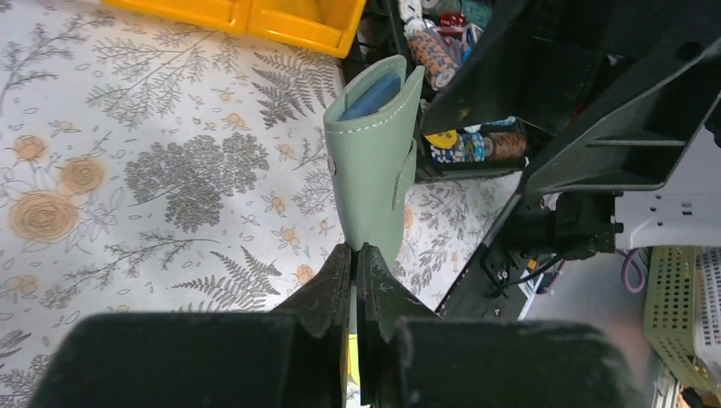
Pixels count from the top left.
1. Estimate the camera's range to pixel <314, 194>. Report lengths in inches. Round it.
Approximately 16 in.
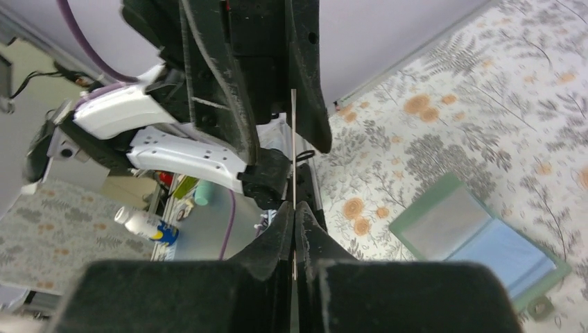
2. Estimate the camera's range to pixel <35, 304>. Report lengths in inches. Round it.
Approximately 62 in.
